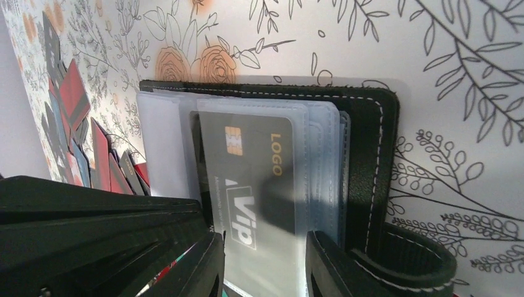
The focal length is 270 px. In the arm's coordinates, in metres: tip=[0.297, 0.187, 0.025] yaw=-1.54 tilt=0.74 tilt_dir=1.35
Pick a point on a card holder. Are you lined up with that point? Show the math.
Card holder: pixel (377, 241)
Going straight down, the gripper lands at: (281, 236)
Gap right in the image ≈ 0.032 m
Gap up in the image ≈ 0.009 m
Image right, in the arm's axes = (cos(yaw), sin(yaw)) = (cos(-1.54), sin(-1.54)) = (0.031, -1.000)
Image up, in the arm's axes = (-sin(yaw), cos(yaw)) = (1.000, 0.031)
Move = gap right × image right + gap up × image up = 0.032 × (0.031, -1.000) + 0.009 × (1.000, 0.031) = (0.010, -0.032) m
Goal = tip + move = (0.297, 0.187) + (0.010, -0.032) = (0.307, 0.155) m
Length of the move = √(0.010² + (-0.032)²) = 0.034 m
Lined up (within 0.02 m)? 0.034 ≥ 0.02, so no
